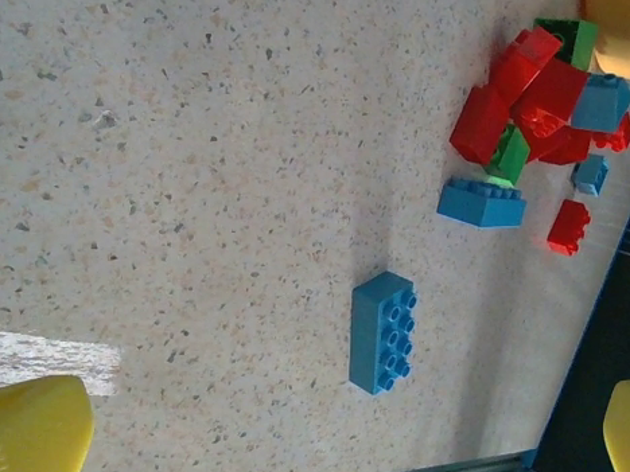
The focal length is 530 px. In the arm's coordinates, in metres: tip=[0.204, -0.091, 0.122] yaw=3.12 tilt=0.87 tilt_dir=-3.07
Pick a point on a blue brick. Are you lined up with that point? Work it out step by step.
Blue brick: at (606, 97)
Going straight down, the gripper lands at: (69, 228)
Error right in the image ≈ 0.347 m
Error up in the image ≈ -0.003 m
Image right, in the arm's axes = (cos(yaw), sin(yaw)) = (cos(3.12), sin(3.12)) = (-1.000, 0.022)
Image up, in the arm's axes = (-sin(yaw), cos(yaw)) = (-0.022, -1.000)
Move = error right · image right + error up · image up = 0.347 · (-1.000, 0.022) + (-0.003) · (-0.022, -1.000) = (-0.347, 0.011) m
New position = tip + move = (0.204, -0.091) + (-0.347, 0.011) = (-0.143, -0.080) m
Length of the move = √((-0.347)² + 0.011²) = 0.347 m
Lined up (within 0.02 m)? 0.347 ≥ 0.02, so no
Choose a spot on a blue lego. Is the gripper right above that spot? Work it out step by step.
Blue lego: at (385, 300)
Going straight down, the gripper lands at: (69, 228)
Error right in the image ≈ 0.140 m
Error up in the image ≈ -0.085 m
Image right, in the arm's axes = (cos(yaw), sin(yaw)) = (cos(3.12), sin(3.12)) = (-1.000, 0.022)
Image up, in the arm's axes = (-sin(yaw), cos(yaw)) = (-0.022, -1.000)
Move = error right · image right + error up · image up = 0.140 · (-1.000, 0.022) + (-0.085) · (-0.022, -1.000) = (-0.138, 0.088) m
New position = tip + move = (0.204, -0.091) + (-0.138, 0.088) = (0.066, -0.003) m
Length of the move = √((-0.138)² + 0.088²) = 0.164 m
Lined up (within 0.02 m)? 0.164 ≥ 0.02, so no
